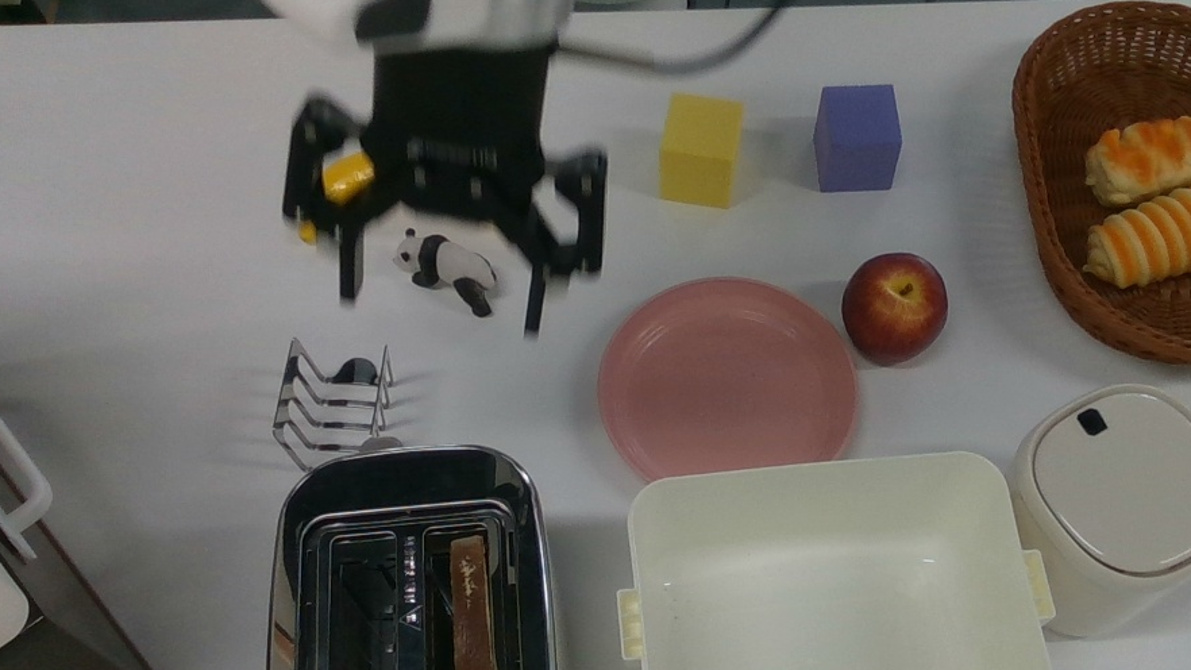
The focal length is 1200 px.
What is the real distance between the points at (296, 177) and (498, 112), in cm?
11.2
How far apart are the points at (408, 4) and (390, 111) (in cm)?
7.3
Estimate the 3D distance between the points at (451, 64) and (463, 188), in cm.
7.7
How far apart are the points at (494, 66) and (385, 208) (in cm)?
10.1
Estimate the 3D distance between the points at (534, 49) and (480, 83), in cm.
2.8
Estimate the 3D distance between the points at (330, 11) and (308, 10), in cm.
1.1
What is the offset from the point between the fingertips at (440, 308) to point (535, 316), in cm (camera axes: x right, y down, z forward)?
5.0, 0.5, -1.1
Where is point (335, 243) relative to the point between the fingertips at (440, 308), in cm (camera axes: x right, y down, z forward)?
-4.4, -2.7, -3.4
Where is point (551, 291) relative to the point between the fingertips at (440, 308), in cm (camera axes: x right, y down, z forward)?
5.9, -0.7, -1.7
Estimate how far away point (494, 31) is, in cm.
47.6
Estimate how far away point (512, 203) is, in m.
0.565
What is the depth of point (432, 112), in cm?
50.5
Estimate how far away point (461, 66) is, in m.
0.490
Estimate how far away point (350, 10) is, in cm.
43.4
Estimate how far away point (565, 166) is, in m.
0.557
